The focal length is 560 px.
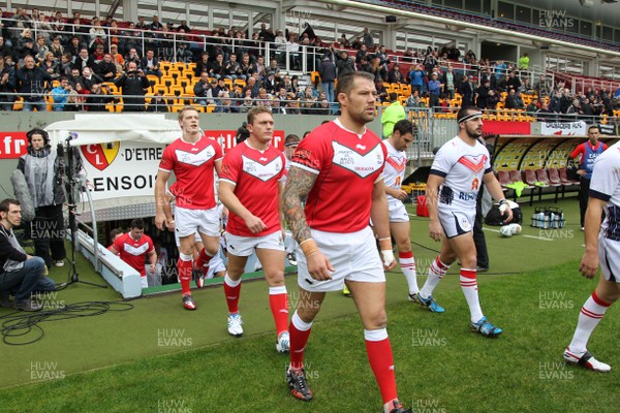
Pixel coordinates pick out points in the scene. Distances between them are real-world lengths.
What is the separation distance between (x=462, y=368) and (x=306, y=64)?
16.7 meters

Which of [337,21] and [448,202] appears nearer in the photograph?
[448,202]

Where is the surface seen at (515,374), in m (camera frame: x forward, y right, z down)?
(4.53, 1.66, 1.36)

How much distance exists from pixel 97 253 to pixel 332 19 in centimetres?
2221

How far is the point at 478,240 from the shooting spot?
8062 millimetres

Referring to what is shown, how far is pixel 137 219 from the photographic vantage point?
8.62 metres

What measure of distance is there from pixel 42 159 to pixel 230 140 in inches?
221

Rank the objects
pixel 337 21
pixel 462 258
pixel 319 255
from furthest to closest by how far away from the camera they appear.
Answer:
pixel 337 21 → pixel 462 258 → pixel 319 255

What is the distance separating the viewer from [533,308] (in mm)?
6273

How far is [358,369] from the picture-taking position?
15.2 ft

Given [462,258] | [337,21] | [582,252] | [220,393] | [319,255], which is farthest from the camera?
[337,21]

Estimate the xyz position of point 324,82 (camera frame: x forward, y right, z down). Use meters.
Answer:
(18.39, 0.49, -4.09)

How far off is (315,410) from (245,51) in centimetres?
1630

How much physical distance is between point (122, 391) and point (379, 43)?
2797 cm

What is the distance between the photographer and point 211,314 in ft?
20.6

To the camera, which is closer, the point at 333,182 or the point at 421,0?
the point at 333,182

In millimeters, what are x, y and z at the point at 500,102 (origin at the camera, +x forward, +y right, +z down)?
(25547, 8698, -4738)

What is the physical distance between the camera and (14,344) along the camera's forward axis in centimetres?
530

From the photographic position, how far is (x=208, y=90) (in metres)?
14.8

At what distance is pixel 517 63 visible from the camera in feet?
116

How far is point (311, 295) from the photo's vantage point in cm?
390

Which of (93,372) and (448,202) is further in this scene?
(448,202)

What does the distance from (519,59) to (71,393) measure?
119ft
